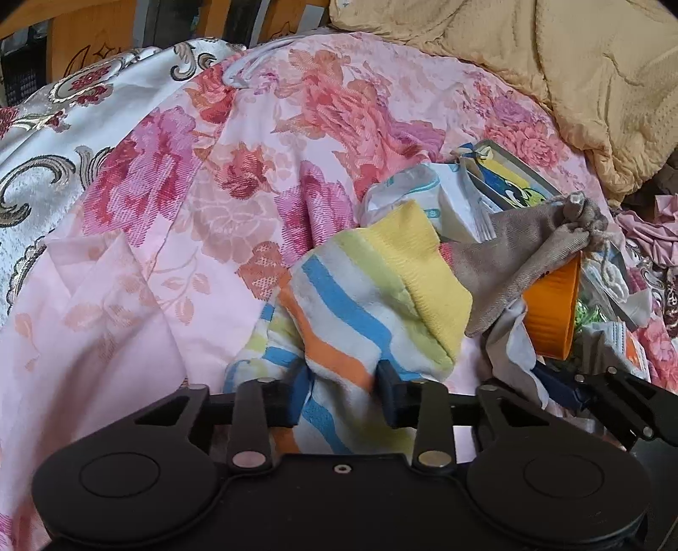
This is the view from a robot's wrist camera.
- camera distance difference the pink floral bedspread at pixel x=178, y=221 vs the striped sock at pixel x=364, y=314: 0.025 m
- the striped sock at pixel x=364, y=314–the pink floral bedspread at pixel x=178, y=221 distance: 0.124 m
- depth to pixel x=165, y=213: 0.165 m
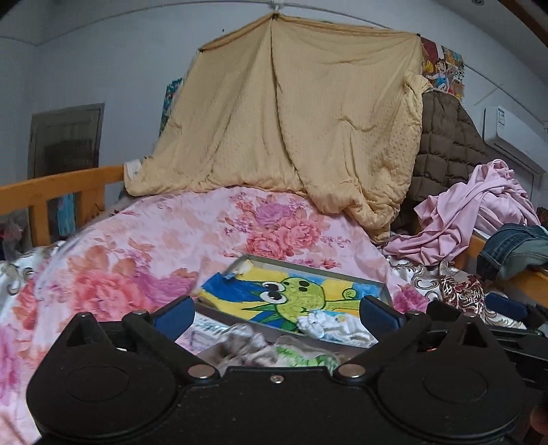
- camera distance difference pixel x=401, y=52 vs the tray at pixel x=385, y=284: 0.508 m
- the tray at pixel x=385, y=284–pixel x=217, y=64 distance: 1.310 m
- depth to pixel x=377, y=28: 1.051 m
